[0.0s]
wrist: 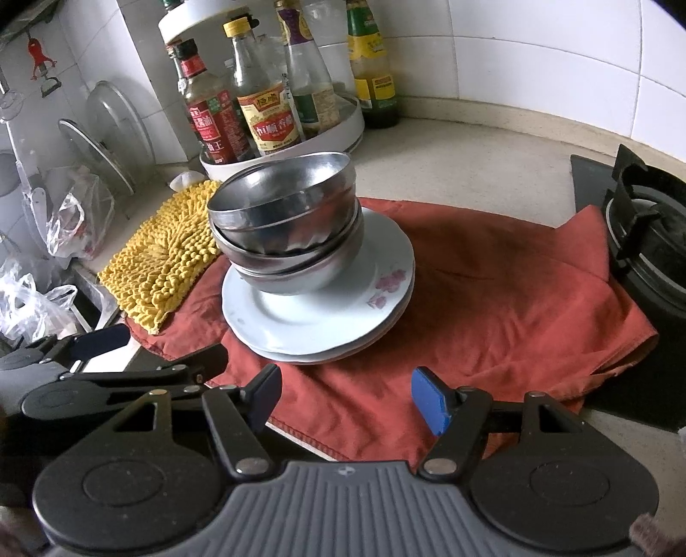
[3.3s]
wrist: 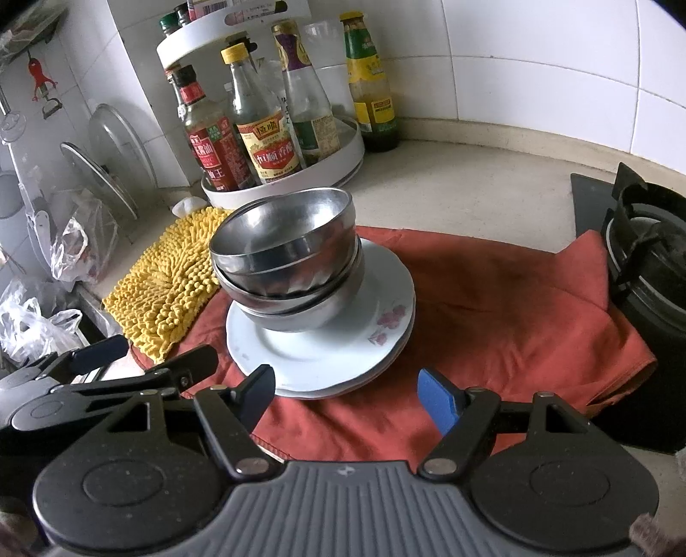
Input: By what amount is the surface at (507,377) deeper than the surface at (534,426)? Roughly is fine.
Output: I'd say 16 cm.
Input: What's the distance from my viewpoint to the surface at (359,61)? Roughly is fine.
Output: That's 41 cm.
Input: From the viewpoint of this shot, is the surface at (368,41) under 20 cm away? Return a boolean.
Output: false
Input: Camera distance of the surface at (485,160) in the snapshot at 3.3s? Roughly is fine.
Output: Looks like 45 cm.
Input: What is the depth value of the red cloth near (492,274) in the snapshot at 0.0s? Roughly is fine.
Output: 27 cm, roughly.
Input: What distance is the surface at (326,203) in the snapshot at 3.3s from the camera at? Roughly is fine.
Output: Looks like 25 cm.
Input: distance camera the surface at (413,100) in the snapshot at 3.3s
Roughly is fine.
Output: Roughly 49 cm from the viewpoint.
